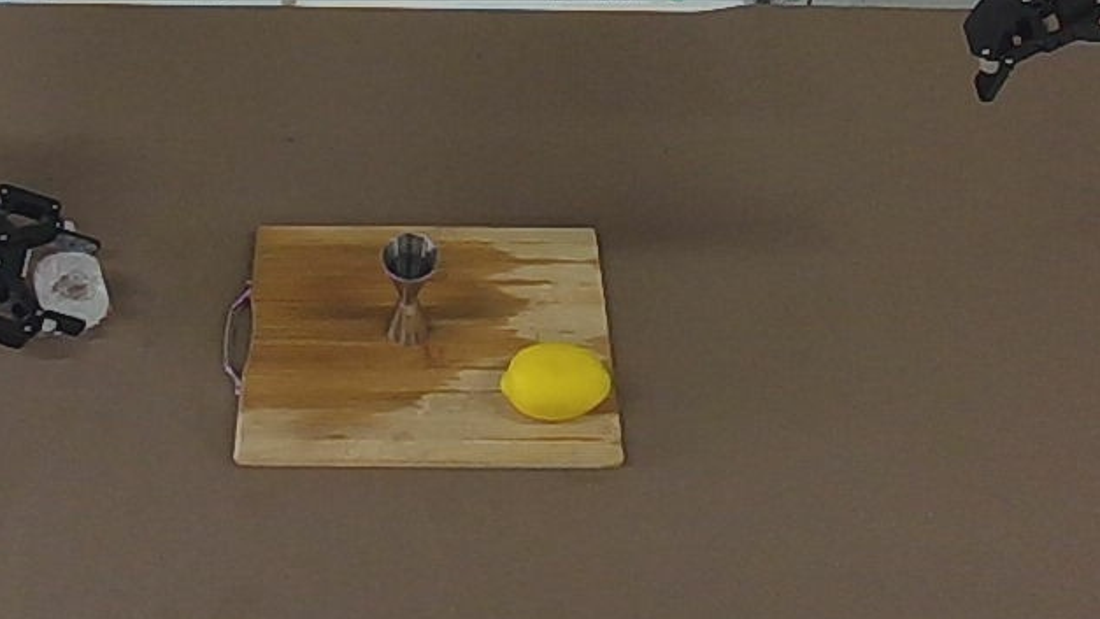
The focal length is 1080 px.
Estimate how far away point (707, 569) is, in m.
0.867
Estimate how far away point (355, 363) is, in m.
0.954
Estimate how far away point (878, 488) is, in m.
0.906
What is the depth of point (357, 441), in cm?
91.3
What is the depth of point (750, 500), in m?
0.903
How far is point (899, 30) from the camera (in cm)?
122.1
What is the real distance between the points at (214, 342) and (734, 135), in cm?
58.0
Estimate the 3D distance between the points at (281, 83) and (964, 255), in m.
0.716
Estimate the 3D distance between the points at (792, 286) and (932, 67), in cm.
35.2
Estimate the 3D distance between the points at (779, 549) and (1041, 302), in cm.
37.8
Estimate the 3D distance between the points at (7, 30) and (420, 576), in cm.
76.4
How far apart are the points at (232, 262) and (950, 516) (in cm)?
66.7
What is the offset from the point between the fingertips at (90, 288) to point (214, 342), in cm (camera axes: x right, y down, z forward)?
11.8, 4.9, -1.4
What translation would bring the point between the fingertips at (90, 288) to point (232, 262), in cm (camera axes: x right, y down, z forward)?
12.5, -2.2, 3.9
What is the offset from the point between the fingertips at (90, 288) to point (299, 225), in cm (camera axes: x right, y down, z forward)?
18.8, -5.7, 5.2
